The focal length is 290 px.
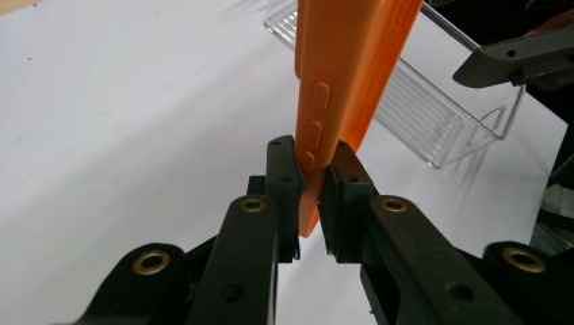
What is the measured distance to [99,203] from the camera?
0.210 meters

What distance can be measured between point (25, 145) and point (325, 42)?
249 millimetres

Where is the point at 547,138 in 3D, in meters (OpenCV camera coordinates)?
(0.346, -0.032, 0.387)

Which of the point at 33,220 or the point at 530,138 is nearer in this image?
the point at 33,220

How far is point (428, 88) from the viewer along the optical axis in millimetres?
360

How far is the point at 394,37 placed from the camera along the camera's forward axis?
10.4 centimetres

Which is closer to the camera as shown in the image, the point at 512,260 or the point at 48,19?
the point at 512,260

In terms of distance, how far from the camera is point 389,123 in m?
0.317

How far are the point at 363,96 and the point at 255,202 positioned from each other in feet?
0.281

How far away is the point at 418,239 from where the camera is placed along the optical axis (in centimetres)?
6.2

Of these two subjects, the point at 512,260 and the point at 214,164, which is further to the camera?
the point at 214,164

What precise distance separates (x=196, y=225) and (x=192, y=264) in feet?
0.539

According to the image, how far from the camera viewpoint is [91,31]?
0.264m

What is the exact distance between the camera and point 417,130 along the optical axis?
0.325 m

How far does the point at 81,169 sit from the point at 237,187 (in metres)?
0.115

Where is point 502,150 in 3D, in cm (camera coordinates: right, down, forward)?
(26.1, -1.4, 35.3)

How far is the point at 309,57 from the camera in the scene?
2.59 inches
